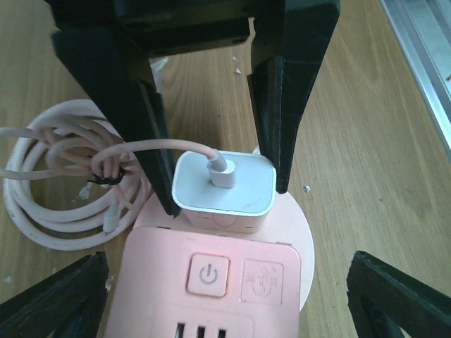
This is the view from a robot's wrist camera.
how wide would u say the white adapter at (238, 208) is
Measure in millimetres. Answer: 42 mm
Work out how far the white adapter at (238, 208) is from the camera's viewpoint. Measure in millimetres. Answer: 111 mm
